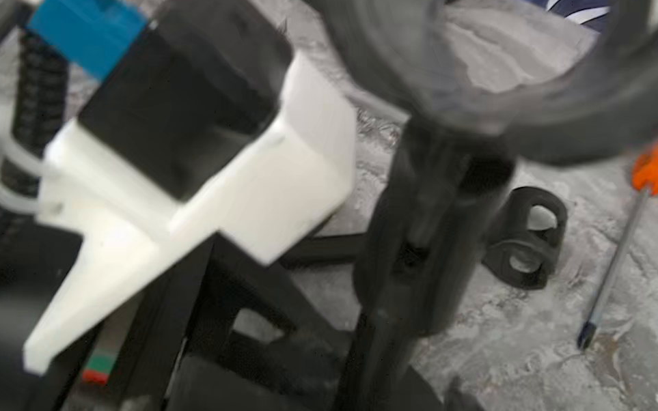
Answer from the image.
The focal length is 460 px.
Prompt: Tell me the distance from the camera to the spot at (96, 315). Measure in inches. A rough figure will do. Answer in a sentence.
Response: In camera coordinates, the spot at (96, 315) has a depth of 5in.

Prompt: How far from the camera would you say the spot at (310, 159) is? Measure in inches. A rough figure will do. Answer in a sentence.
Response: The range from the camera to the spot at (310, 159) is 4in.

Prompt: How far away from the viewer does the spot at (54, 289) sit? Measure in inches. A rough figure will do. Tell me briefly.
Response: From the lens, the spot at (54, 289) is about 5in away.

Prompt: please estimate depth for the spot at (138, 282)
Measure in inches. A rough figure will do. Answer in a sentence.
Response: Along the camera's viewing axis, the spot at (138, 282) is 4in out.

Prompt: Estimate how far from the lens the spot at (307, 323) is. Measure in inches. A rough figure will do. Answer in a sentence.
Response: In camera coordinates, the spot at (307, 323) has a depth of 6in.

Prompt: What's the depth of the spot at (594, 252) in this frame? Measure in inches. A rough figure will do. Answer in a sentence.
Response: The spot at (594, 252) has a depth from the camera of 12in.

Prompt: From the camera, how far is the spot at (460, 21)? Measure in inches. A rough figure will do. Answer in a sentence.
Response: The estimated depth of the spot at (460, 21) from the camera is 20in.

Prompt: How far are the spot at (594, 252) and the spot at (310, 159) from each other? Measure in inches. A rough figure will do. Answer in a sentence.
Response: Between the spot at (594, 252) and the spot at (310, 159), the distance is 11in.

